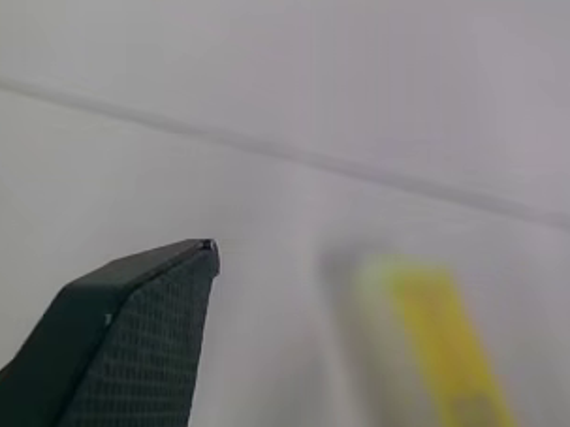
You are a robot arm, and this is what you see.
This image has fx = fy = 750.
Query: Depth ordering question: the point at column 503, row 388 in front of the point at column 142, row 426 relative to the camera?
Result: No.
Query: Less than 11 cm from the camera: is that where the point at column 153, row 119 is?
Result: No.
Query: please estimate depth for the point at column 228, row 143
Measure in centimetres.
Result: Approximately 24.8 cm.
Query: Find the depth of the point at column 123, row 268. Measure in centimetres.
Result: Approximately 8.5 cm.
